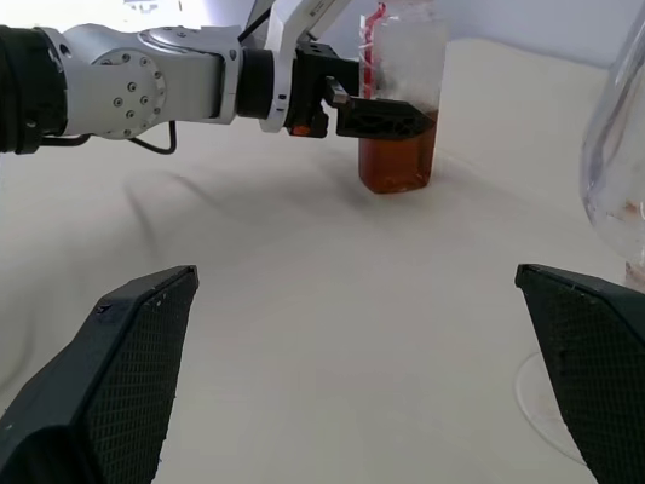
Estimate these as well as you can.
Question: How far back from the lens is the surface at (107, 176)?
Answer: About 0.443 meters

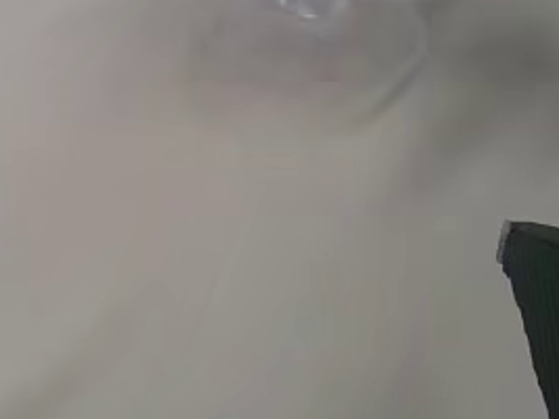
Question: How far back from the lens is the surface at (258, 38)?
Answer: About 0.266 meters

